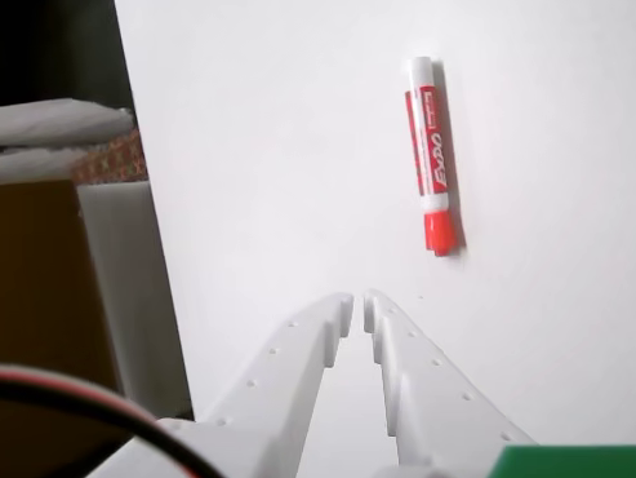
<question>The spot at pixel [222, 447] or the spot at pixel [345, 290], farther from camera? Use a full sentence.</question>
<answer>In terms of distance to the camera, between the spot at pixel [222, 447] and the spot at pixel [345, 290] the larger belongs to the spot at pixel [345, 290].</answer>
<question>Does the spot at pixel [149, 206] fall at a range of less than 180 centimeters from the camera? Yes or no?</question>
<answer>Yes.</answer>
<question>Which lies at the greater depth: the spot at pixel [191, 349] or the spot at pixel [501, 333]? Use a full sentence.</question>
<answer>Looking at the spot at pixel [191, 349] and the spot at pixel [501, 333], the one further back is the spot at pixel [191, 349].</answer>
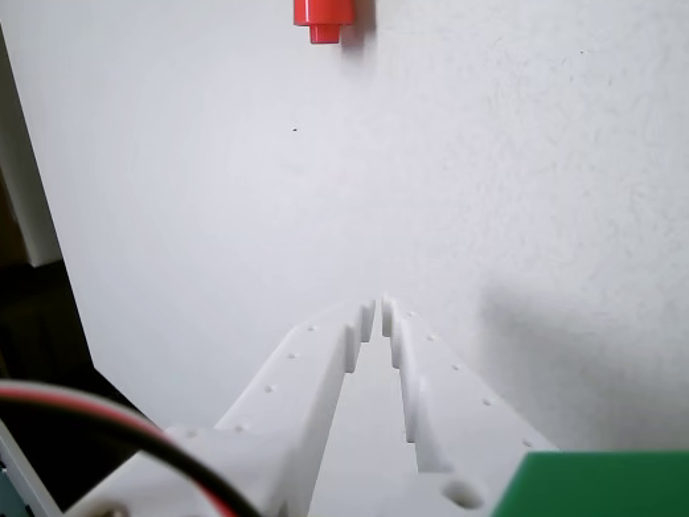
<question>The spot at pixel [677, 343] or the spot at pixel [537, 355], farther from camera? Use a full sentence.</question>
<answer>In terms of distance to the camera, between the spot at pixel [677, 343] and the spot at pixel [537, 355] the larger belongs to the spot at pixel [537, 355].</answer>
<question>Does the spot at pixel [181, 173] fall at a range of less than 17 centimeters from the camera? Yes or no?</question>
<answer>No.</answer>
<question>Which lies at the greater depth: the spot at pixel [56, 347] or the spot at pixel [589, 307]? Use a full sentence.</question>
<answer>Looking at the spot at pixel [56, 347] and the spot at pixel [589, 307], the one further back is the spot at pixel [56, 347].</answer>
